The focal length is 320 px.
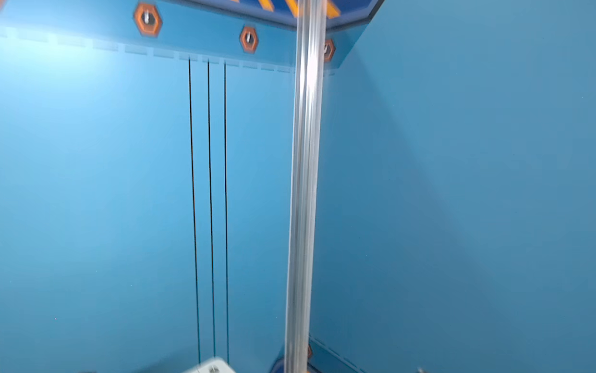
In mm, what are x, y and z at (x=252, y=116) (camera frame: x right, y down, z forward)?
(-96, -130, 652)

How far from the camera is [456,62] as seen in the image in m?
0.534

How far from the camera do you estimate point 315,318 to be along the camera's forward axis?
2.645ft

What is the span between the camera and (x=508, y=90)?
494 mm

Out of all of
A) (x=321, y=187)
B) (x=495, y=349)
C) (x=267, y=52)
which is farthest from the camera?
(x=321, y=187)

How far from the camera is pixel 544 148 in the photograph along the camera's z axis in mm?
474

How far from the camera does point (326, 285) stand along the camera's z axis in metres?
0.767

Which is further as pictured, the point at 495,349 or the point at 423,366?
the point at 423,366

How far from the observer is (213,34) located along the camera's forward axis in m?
0.564

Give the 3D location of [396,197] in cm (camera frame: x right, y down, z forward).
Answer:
(17.5, 2.1, 62.0)

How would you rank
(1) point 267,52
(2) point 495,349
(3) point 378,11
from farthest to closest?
(1) point 267,52
(3) point 378,11
(2) point 495,349

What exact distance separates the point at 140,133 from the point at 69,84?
11.3 centimetres

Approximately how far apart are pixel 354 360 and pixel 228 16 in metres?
0.718

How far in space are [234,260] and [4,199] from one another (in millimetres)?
410

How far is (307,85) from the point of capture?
70.5 centimetres

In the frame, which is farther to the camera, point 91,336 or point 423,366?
point 423,366

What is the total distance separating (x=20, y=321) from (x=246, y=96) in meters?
0.506

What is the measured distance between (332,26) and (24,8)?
1.674 feet

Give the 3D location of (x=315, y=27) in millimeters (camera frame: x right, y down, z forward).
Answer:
(29, -299, 681)

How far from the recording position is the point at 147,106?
19.53 inches

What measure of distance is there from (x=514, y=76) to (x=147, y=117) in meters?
0.532

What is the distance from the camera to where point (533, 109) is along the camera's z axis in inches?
18.82
